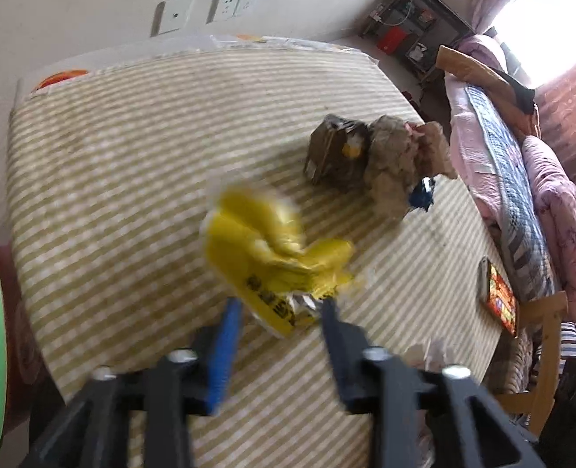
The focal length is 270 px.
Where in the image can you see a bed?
(539, 189)

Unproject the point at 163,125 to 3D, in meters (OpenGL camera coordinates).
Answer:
(-0.096, 0.084, -0.183)

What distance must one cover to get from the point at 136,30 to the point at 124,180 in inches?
18.43

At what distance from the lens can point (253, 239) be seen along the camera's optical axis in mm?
119

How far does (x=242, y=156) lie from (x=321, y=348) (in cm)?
15.4

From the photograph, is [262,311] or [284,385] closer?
[262,311]

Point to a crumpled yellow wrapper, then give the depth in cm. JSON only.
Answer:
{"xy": [270, 246], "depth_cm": 12.1}

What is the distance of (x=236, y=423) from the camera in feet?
0.429

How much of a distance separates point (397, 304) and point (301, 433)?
0.134 meters

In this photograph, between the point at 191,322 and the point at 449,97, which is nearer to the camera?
the point at 191,322

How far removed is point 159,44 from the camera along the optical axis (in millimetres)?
215

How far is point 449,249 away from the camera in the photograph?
0.286 m

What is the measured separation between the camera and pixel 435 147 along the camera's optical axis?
0.663 ft

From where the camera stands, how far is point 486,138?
540 mm

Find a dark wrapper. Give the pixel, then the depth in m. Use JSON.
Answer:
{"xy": [334, 153], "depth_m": 0.187}

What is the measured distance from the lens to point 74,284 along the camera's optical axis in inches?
4.68

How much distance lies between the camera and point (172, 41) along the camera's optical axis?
224mm

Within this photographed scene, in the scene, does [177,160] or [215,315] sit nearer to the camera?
[215,315]

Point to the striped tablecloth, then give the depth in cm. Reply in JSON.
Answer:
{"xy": [130, 171], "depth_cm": 15.9}

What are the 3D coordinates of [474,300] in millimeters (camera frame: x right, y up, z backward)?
(239, -85, -279)
